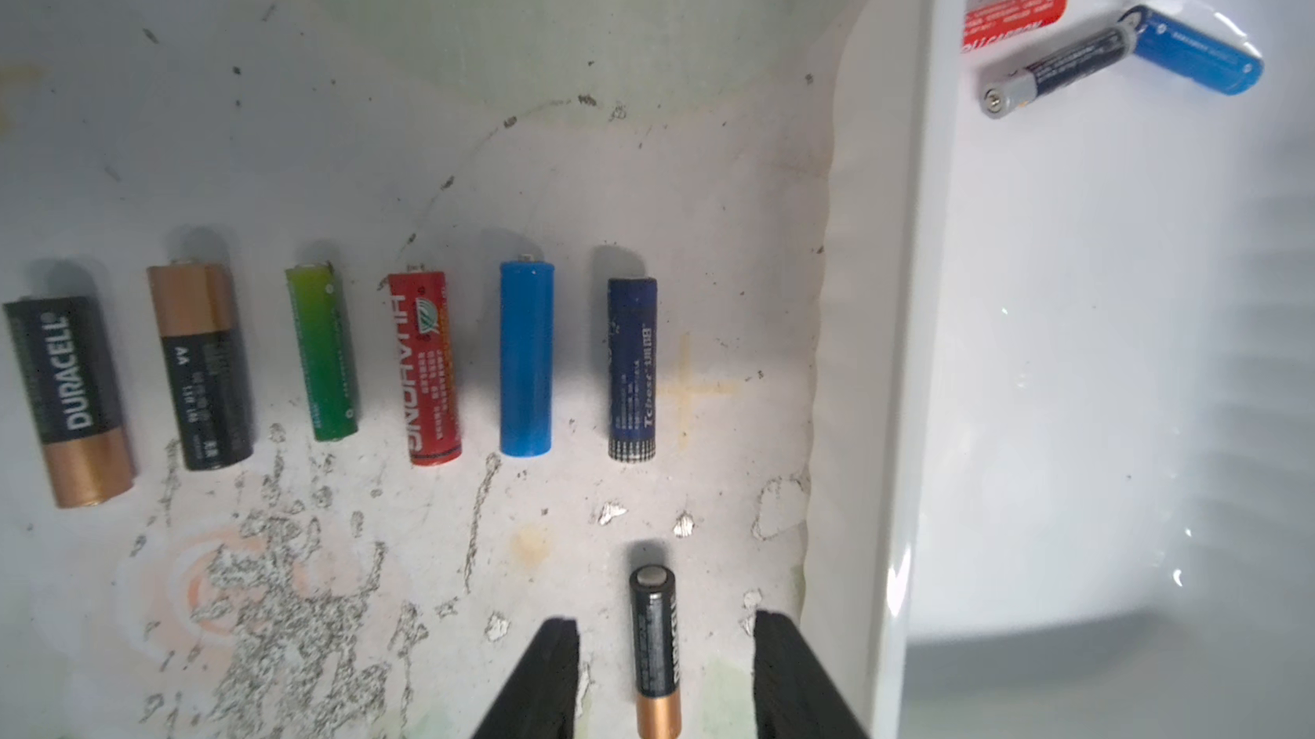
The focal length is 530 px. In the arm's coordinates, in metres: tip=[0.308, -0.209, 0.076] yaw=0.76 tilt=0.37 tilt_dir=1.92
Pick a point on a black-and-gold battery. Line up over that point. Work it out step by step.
Black-and-gold battery: at (652, 583)
Going straight down, the gripper lands at: (635, 468)
Gap right in the image ≈ 0.003 m
Gap up in the image ≈ -0.029 m
Image right, in the arm's axes = (cos(yaw), sin(yaw)) = (cos(0.76), sin(0.76)) = (0.725, 0.689)
Image up, in the arm's axes = (-sin(yaw), cos(yaw)) = (-0.689, 0.725)
Move = gap right × image right + gap up × image up = 0.003 × (0.725, 0.689) + (-0.029) × (-0.689, 0.725) = (0.022, -0.019) m
Target = tip + move = (0.308, -0.209) + (0.022, -0.019) = (0.330, -0.228) m
Distance to move = √(0.022² + (-0.019)²) = 0.029 m
Already lined up (within 0.02 m)? 0.029 ≥ 0.02, so no
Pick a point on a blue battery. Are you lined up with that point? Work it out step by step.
Blue battery: at (527, 280)
Going straight down, the gripper lands at: (635, 468)
Gap right in the image ≈ -0.029 m
Gap up in the image ≈ 0.054 m
Image right, in the arm's axes = (cos(yaw), sin(yaw)) = (cos(0.76), sin(0.76)) = (0.725, 0.689)
Image up, in the arm's axes = (-sin(yaw), cos(yaw)) = (-0.689, 0.725)
Move = gap right × image right + gap up × image up = -0.029 × (0.725, 0.689) + 0.054 × (-0.689, 0.725) = (-0.058, 0.019) m
Target = tip + move = (0.308, -0.209) + (-0.058, 0.019) = (0.250, -0.190) m
Distance to move = √((-0.058)² + 0.019²) = 0.061 m
Lined up (within 0.02 m)? 0.061 ≥ 0.02, so no
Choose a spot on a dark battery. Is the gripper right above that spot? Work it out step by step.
Dark battery: at (56, 325)
Going straight down, the gripper lands at: (635, 468)
Gap right in the image ≈ -0.138 m
Gap up in the image ≈ 0.045 m
Image right, in the arm's axes = (cos(yaw), sin(yaw)) = (cos(0.76), sin(0.76)) = (0.725, 0.689)
Image up, in the arm's axes = (-sin(yaw), cos(yaw)) = (-0.689, 0.725)
Move = gap right × image right + gap up × image up = -0.138 × (0.725, 0.689) + 0.045 × (-0.689, 0.725) = (-0.131, -0.062) m
Target = tip + move = (0.308, -0.209) + (-0.131, -0.062) = (0.177, -0.271) m
Distance to move = √((-0.131)² + (-0.062)²) = 0.145 m
Lined up (within 0.02 m)? 0.145 ≥ 0.02, so no
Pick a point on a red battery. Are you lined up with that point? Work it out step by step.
Red battery: at (417, 289)
Going straight down, the gripper lands at: (635, 468)
Gap right in the image ≈ -0.055 m
Gap up in the image ≈ 0.052 m
Image right, in the arm's axes = (cos(yaw), sin(yaw)) = (cos(0.76), sin(0.76)) = (0.725, 0.689)
Image up, in the arm's axes = (-sin(yaw), cos(yaw)) = (-0.689, 0.725)
Move = gap right × image right + gap up × image up = -0.055 × (0.725, 0.689) + 0.052 × (-0.689, 0.725) = (-0.076, 0.000) m
Target = tip + move = (0.308, -0.209) + (-0.076, 0.000) = (0.232, -0.209) m
Distance to move = √((-0.076)² + 0.000²) = 0.076 m
Lined up (within 0.02 m)? 0.076 ≥ 0.02, so no
